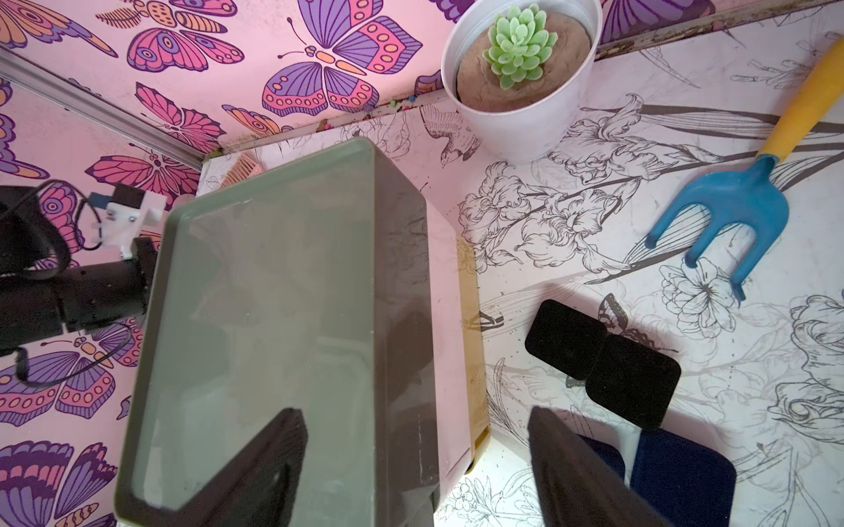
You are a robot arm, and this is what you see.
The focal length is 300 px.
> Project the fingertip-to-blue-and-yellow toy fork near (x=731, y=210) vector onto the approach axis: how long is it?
Roughly 0.181 meters
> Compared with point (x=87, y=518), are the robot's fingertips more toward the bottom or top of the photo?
Top
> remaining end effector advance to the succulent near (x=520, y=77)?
Roughly 0.223 meters
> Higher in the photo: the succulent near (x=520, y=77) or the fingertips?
The succulent near (x=520, y=77)
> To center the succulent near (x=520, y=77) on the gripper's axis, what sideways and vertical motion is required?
Right 0.086 meters; up 0.104 meters
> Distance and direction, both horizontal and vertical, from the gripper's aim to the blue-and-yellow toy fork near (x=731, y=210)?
Right 0.266 meters; up 0.010 meters
